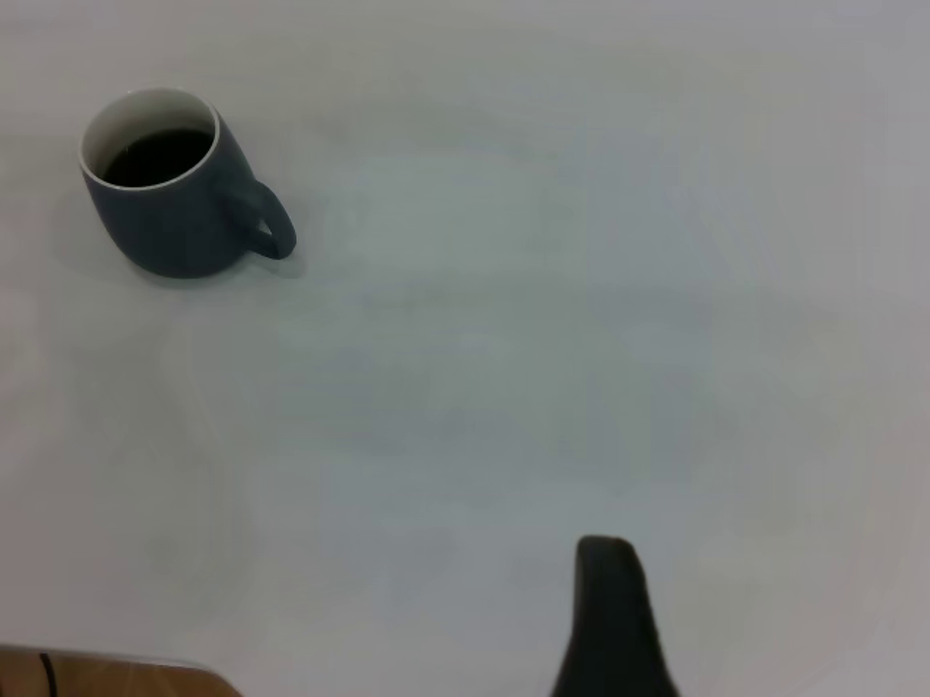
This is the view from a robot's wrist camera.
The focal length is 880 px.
Before I do anything, I need to know how wide the cup @ x=182, y=225 is.
9.2cm
Estimate depth: the cup @ x=182, y=225.
51.8cm
